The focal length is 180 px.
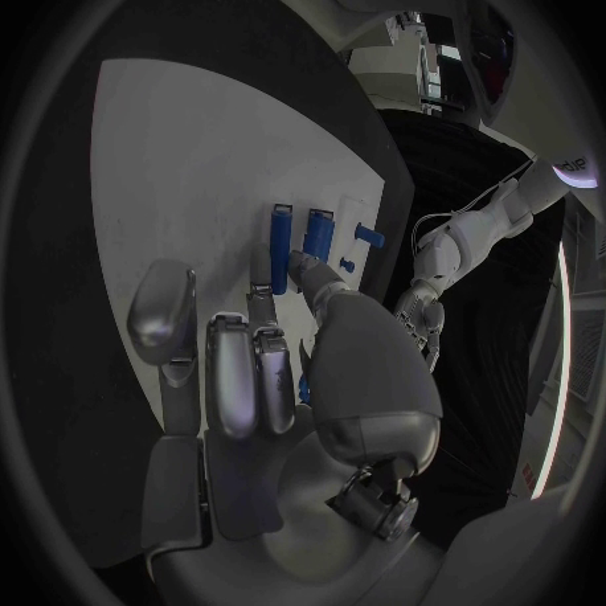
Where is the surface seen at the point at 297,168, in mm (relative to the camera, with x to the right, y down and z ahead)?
(-4, -94, 139)

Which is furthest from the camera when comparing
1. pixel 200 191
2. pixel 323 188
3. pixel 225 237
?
pixel 323 188

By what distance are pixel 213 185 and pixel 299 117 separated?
0.295ft

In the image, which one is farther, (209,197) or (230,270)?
(230,270)

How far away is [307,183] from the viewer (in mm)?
155

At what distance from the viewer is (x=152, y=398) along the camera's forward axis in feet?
0.33

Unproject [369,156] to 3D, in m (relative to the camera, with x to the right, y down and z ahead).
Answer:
(0.105, -0.180, 0.230)

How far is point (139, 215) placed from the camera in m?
0.07

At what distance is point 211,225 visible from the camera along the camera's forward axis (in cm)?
10.2

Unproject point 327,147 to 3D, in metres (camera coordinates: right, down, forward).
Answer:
(0.027, -0.128, 0.157)

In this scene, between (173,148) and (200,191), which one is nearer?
(173,148)

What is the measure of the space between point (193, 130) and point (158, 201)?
0.127 ft

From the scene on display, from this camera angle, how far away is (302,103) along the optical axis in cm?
11.6

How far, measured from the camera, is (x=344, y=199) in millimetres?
209

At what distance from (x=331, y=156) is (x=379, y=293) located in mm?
488

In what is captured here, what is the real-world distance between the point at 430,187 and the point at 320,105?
4.376 ft

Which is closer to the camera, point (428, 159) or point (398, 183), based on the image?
point (398, 183)

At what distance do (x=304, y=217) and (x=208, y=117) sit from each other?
112 millimetres

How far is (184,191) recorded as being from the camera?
81 millimetres

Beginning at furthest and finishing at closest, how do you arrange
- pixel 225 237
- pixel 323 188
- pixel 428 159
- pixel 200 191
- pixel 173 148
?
pixel 428 159 > pixel 323 188 > pixel 225 237 > pixel 200 191 > pixel 173 148

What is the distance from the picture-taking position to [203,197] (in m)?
0.09

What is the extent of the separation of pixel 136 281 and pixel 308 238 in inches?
5.30

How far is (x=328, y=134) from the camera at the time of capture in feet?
0.50
